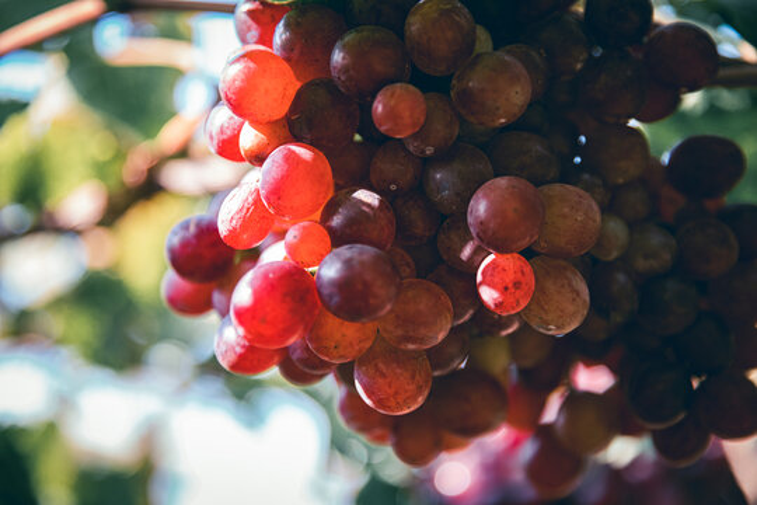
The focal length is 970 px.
Question: In the real world, how wide is the grape at (275, 305)?
Answer: Roughly 2 centimeters

Question: What is the distance between the camera and the grape at (275, 305)?
Answer: Roughly 22 centimeters

